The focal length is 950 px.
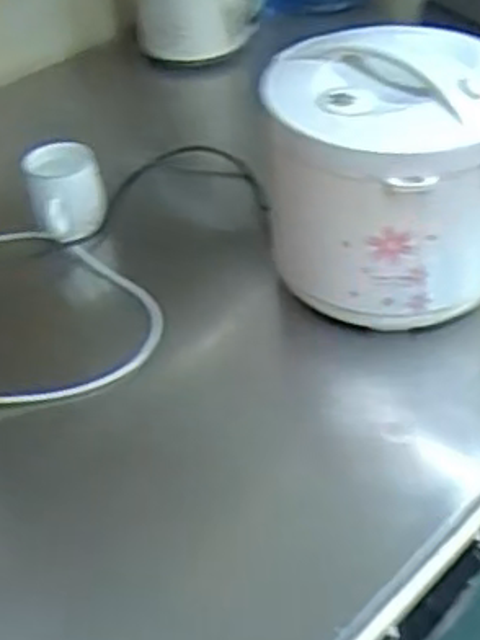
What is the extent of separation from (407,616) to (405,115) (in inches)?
17.02

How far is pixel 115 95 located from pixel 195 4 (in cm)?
19.9

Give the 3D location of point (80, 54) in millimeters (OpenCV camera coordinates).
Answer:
(-267, -445, 1574)

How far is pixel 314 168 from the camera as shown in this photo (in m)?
0.890

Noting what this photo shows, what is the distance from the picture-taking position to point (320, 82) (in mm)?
893

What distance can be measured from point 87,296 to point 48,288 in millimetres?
47

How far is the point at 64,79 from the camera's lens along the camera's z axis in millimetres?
1555

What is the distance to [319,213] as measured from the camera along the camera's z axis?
0.915m

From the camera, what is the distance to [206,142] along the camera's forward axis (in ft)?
4.267

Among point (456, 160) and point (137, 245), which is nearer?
point (456, 160)

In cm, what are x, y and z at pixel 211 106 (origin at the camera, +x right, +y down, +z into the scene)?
(-4.4, -32.3, 141.7)

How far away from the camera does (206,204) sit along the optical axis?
4.189ft

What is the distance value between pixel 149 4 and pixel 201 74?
0.452ft

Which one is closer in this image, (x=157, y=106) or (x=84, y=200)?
(x=84, y=200)

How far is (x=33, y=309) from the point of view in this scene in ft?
3.690

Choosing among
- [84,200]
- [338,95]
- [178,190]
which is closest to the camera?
[338,95]

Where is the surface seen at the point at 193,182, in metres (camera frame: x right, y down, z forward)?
(-0.064, -0.190, 1.299)

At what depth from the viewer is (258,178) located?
1193mm

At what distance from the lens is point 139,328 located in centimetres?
112.0

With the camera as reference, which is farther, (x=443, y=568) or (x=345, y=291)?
(x=345, y=291)

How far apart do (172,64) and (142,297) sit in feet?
1.999

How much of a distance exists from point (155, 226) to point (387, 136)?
0.550 m

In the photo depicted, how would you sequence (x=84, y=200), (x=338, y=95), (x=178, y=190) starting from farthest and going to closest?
(x=178, y=190), (x=84, y=200), (x=338, y=95)
